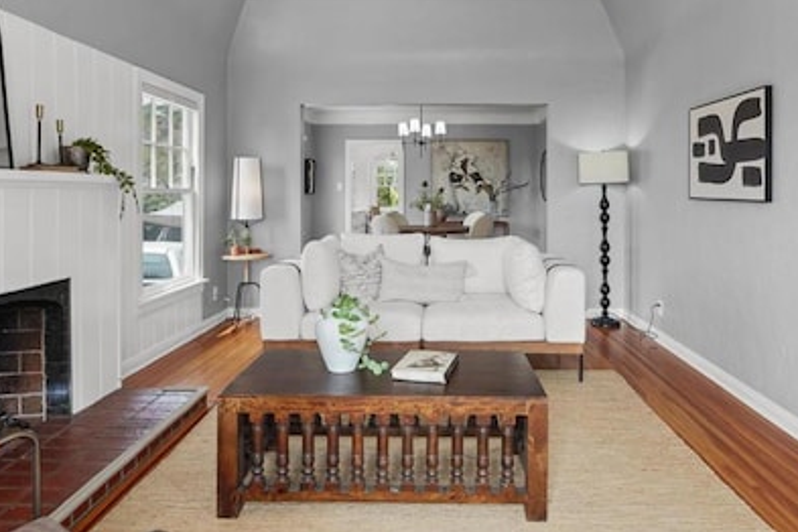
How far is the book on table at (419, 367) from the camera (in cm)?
251.8
